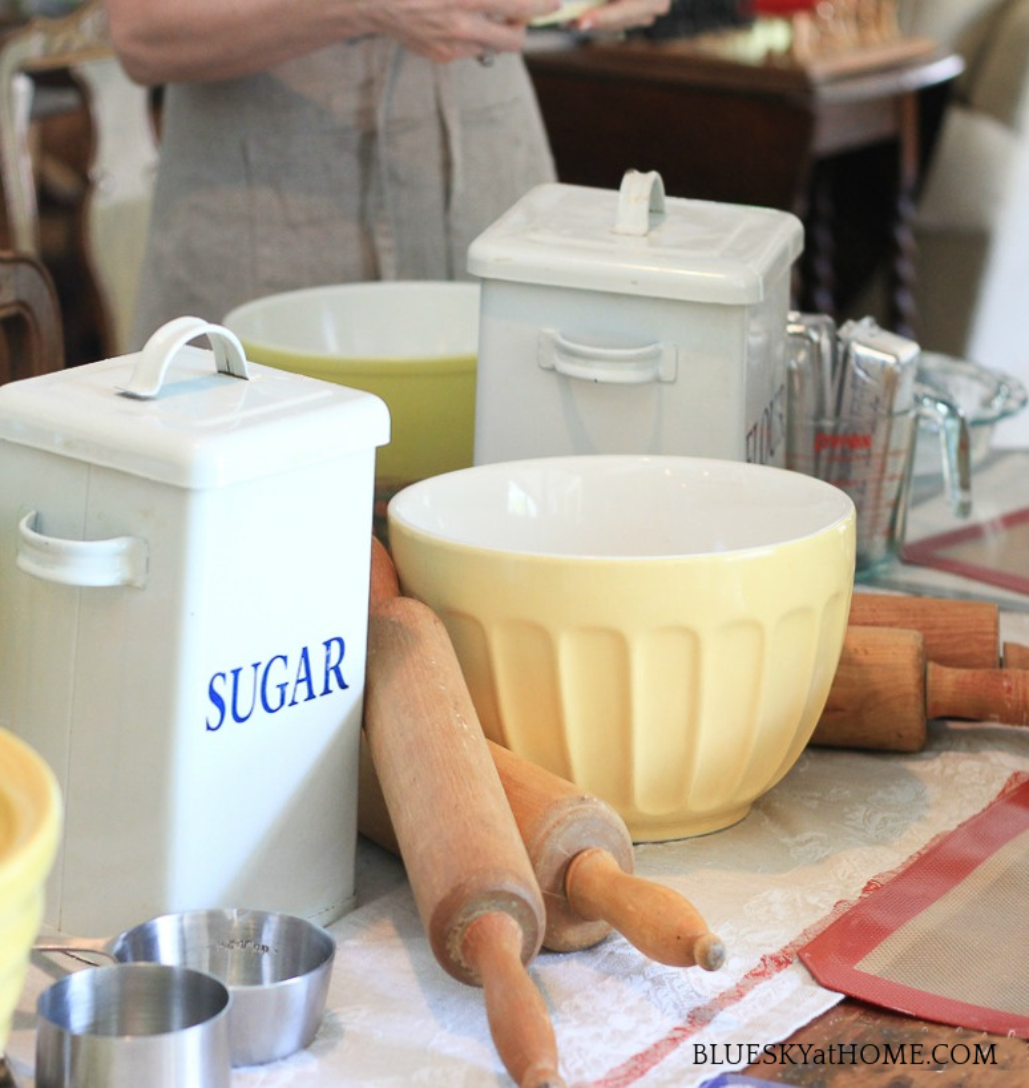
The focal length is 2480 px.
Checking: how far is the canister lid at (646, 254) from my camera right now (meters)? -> 1.469
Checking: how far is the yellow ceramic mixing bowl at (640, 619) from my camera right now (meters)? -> 1.255
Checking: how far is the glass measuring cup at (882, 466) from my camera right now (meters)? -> 1.689
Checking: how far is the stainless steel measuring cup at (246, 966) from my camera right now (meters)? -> 1.164
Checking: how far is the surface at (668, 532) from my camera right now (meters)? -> 1.401
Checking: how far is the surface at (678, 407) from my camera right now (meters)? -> 1.480
